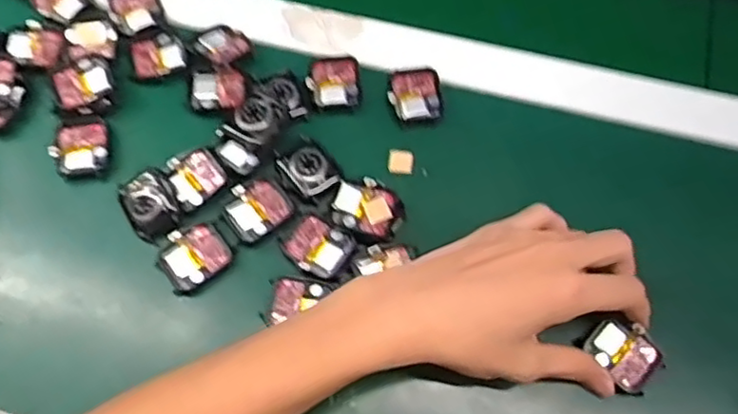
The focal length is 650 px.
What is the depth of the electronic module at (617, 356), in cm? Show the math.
Endpoints: (598, 322), (648, 379)
Real size ≈ 4.7 cm
Size in the image = √((648 - 598)² + (379 - 322)²) = 76 px
Depth = focal length × real size / size in the image = 650 × 4.7 / 76 = 40.2 cm
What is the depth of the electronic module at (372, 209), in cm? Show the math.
Endpoints: (336, 190), (398, 226)
Real size ≈ 4.8 cm
Size in the image = √((398 - 336)² + (226 - 190)²) = 72 px
Depth = focal length × real size / size in the image = 650 × 4.8 / 72 = 43.3 cm
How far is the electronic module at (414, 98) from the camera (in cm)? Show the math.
Endpoints: (386, 96), (441, 96)
Real size ≈ 4.0 cm
Size in the image = 441 - 386 = 55 px
Depth = focal length × real size / size in the image = 650 × 4.0 / 55 = 47.3 cm
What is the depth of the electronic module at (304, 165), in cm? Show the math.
Endpoints: (290, 147), (324, 195)
Real size ≈ 4.1 cm
Size in the image = √((324 - 290)² + (195 - 147)²) = 59 px
Depth = focal length × real size / size in the image = 650 × 4.1 / 59 = 45.2 cm
